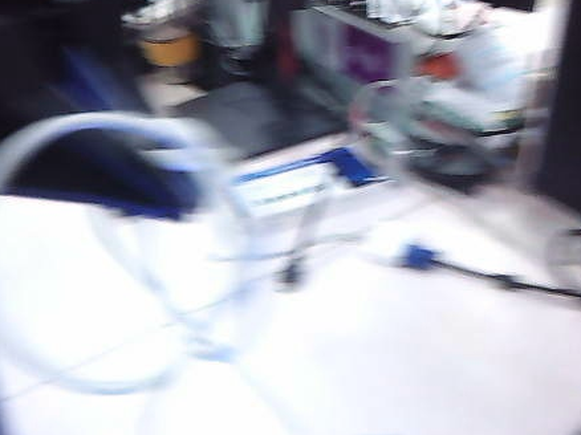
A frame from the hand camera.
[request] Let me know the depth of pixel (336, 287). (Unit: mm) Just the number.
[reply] 663
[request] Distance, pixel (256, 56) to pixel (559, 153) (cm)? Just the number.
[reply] 66.6
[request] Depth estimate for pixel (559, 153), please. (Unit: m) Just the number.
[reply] 0.442
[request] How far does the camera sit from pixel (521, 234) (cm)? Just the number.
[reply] 72.2
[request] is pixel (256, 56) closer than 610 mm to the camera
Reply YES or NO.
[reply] NO
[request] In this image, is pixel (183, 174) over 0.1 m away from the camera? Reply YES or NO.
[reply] YES
